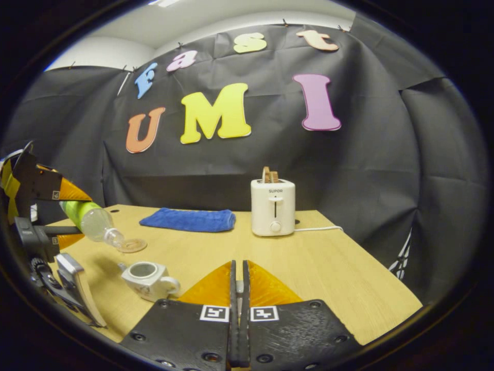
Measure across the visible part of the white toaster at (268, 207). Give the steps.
Physical span ≈ 12.0 cm
Opposite edges: (251, 207), (294, 207)
Span in pixels = 294 − 251 = 43 px
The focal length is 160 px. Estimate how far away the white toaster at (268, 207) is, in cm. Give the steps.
Distance from the camera = focal length × physical span / span in pixels = 160 × 12.0 / 43 = 44.7 cm
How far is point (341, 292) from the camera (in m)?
0.174
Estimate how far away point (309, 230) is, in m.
0.467
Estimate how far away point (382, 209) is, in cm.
48.7
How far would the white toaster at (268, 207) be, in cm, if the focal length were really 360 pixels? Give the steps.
Distance from the camera = focal length × physical span / span in pixels = 360 × 12.0 / 43 = 100.5 cm
